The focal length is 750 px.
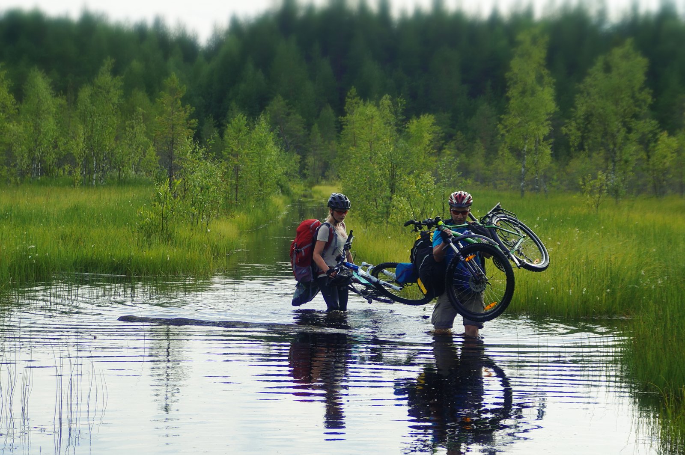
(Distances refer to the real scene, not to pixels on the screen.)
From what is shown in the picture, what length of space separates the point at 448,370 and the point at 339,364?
1.16 metres

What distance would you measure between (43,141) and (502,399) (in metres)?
48.8

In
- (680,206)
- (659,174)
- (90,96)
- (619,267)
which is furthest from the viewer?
(90,96)

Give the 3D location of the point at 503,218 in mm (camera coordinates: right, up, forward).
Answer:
(2130, 119, 9891)

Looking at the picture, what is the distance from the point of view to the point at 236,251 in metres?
21.0

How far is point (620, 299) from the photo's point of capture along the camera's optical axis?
11562mm

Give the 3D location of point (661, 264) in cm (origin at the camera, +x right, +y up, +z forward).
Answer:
(579, -67, 1357)

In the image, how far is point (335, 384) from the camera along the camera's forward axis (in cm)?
704

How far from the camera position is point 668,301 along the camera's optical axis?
9078 millimetres

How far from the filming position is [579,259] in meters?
13.3

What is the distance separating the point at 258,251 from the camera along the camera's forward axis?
21016mm

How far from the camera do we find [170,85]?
70.9m

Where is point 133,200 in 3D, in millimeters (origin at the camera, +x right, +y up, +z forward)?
(-8143, 1069, 29125)

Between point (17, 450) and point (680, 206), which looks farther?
point (680, 206)

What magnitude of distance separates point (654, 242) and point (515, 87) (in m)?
42.2

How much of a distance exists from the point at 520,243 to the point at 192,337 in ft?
14.1

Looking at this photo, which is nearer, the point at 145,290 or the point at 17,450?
the point at 17,450

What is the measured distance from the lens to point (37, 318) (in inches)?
406

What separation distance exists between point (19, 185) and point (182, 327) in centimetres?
3733

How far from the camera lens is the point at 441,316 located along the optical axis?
31.7 ft

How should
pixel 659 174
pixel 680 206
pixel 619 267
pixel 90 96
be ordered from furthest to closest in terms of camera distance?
pixel 90 96 > pixel 659 174 > pixel 680 206 > pixel 619 267

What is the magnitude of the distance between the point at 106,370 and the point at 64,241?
1063 cm
